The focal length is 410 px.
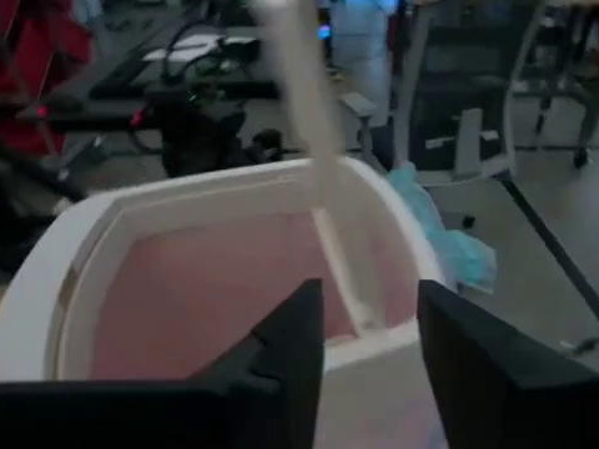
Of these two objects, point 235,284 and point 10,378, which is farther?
point 235,284

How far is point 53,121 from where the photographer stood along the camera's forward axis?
1.08 meters

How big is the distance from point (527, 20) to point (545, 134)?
1.95 metres

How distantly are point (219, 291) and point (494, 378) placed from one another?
0.936ft

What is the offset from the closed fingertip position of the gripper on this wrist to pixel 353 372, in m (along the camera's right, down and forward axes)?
(0.006, 0.048, 0.072)

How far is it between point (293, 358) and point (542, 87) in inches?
132.42

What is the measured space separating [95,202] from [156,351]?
118 mm

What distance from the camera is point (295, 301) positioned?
88 mm

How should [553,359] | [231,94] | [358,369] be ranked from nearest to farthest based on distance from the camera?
[553,359] → [358,369] → [231,94]

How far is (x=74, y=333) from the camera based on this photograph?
0.22 metres

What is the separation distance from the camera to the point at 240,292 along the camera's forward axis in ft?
1.09

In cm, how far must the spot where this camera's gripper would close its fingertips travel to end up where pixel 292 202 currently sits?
21.0

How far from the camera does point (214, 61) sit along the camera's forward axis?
108.5cm

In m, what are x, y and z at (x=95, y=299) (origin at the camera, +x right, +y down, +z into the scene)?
(-0.125, 0.047, 0.257)

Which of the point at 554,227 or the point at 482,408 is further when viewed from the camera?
the point at 554,227

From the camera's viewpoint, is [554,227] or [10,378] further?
[554,227]

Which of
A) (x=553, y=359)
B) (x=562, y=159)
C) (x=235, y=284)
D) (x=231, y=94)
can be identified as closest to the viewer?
(x=553, y=359)

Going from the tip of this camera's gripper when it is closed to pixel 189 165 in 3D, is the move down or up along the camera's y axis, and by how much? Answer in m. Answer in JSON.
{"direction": "up", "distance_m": 0.102}

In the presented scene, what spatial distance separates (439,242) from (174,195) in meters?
0.45

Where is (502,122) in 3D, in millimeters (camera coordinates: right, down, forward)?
(746, -374, 1431)

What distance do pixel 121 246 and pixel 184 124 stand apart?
313 millimetres

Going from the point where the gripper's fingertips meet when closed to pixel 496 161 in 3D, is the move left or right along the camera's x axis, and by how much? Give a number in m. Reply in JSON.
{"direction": "right", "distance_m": 0.722}

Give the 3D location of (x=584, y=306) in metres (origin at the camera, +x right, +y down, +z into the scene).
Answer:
(1.229, 0.353, 1.645)

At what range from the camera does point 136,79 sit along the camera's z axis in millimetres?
1149

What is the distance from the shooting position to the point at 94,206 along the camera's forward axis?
0.28 m

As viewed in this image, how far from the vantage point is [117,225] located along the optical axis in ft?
0.94

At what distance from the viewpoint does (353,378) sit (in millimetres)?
182
